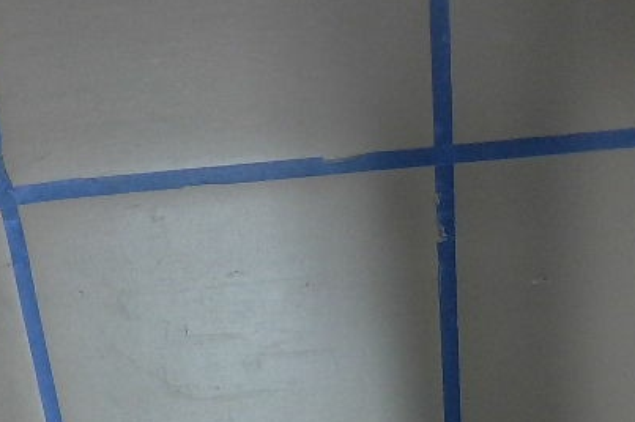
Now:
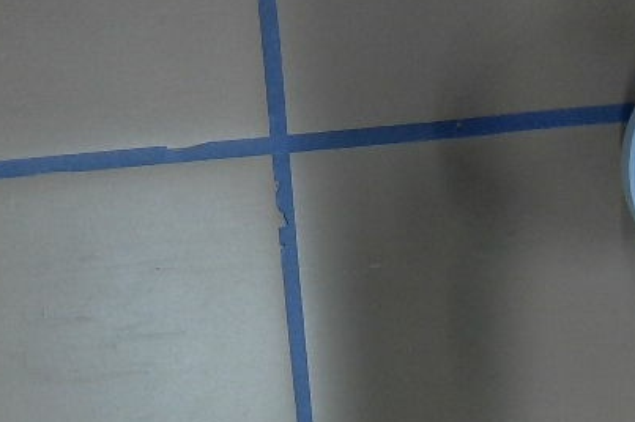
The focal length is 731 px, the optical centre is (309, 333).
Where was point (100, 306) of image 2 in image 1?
[245, 323]
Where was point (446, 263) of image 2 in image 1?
[614, 279]
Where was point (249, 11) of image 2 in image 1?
[419, 12]
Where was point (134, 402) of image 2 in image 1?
[277, 420]
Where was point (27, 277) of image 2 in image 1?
[171, 293]
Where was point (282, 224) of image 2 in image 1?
[442, 238]
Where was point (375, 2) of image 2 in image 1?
[556, 1]
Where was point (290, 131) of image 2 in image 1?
[455, 141]
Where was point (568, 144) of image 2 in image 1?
out of view
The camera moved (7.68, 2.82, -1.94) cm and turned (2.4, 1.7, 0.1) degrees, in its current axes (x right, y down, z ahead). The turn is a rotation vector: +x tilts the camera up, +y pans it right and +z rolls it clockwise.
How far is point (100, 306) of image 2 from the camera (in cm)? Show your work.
In image 1: (245, 323)
Lens distortion: small
With the camera's turn undone = (245, 323) rotated by (-2.4, -1.7, -0.1) degrees = (223, 354)
Shift in x = 223 - 100 = 123 px
Pixels from centre = 223 - 309 = -86 px
Depth = (focal length * move right - pixels from centre * move ahead) / shift = (731 * 7.68 - (-86) * (-1.94)) / 123 = (5614.08 - 166.84) / 123 = 5447.24 / 123 = 44.3 cm
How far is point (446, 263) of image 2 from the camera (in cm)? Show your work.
In image 1: (614, 279)
Lens distortion: small
With the camera's turn undone = (614, 279) rotated by (-2.4, -1.7, -0.1) degrees = (588, 310)
Shift in x = 588 - 446 = 142 px
Pixels from centre = 588 - 309 = 279 px
Depth = (focal length * move right - pixels from centre * move ahead) / shift = (731 * 7.68 - 279 * (-1.94)) / 142 = (5614.08 - (-541.26)) / 142 = 6155.34 / 142 = 43.3 cm
